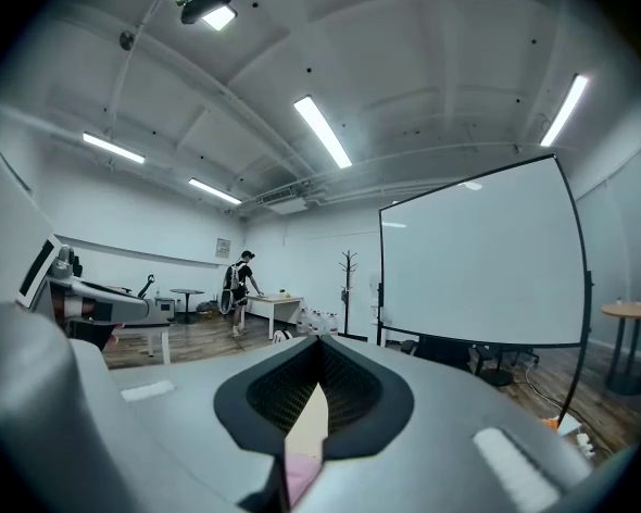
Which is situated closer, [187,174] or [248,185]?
[187,174]

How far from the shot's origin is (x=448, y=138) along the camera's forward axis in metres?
2.184

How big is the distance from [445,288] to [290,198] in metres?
3.332

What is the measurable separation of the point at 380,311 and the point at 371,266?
1980mm

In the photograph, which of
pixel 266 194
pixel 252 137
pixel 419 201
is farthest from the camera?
pixel 266 194

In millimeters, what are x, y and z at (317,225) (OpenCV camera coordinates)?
(-66, -735, 3848)

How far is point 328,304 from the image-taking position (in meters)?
3.277

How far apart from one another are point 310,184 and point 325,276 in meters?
1.881

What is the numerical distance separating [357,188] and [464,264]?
8.532 feet

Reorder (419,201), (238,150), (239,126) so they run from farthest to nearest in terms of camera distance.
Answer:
(238,150) > (239,126) > (419,201)

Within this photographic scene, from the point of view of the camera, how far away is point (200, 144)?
2300 mm

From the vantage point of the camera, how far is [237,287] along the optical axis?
9.384 feet

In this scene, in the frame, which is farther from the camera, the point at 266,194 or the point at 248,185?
the point at 248,185

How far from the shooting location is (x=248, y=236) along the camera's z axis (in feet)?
16.825

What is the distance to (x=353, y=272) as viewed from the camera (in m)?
3.148

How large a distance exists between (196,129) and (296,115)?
1738mm

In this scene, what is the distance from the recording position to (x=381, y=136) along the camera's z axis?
2466mm

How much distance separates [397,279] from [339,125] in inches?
105.20

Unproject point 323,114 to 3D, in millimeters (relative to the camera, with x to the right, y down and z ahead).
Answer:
(27, -1510, 1430)

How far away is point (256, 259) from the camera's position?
469.9cm

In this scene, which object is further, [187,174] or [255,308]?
[255,308]

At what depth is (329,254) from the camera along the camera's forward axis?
11.527 ft

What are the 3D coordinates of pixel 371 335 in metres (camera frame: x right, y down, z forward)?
(0.876, 1.371, 2.632)
